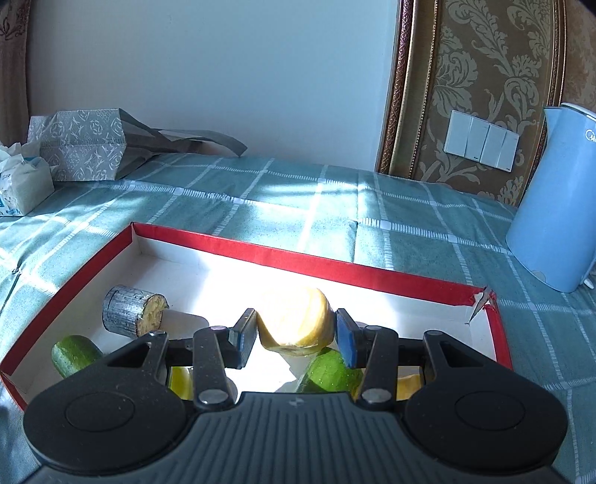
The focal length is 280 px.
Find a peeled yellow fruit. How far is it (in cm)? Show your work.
Position in the image: (294, 319)
Opposite edges: (290, 286), (300, 355)
Apparent size = sqrt((300 - 290)^2 + (355 - 286)^2) = 70 px
Real size: about 3.4 cm
Depth = focal length * real size / apparent size = 280 * 3.4 / 70 = 13.6 cm
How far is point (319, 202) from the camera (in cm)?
35.9
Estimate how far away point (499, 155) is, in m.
0.45
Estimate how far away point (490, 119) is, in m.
0.42
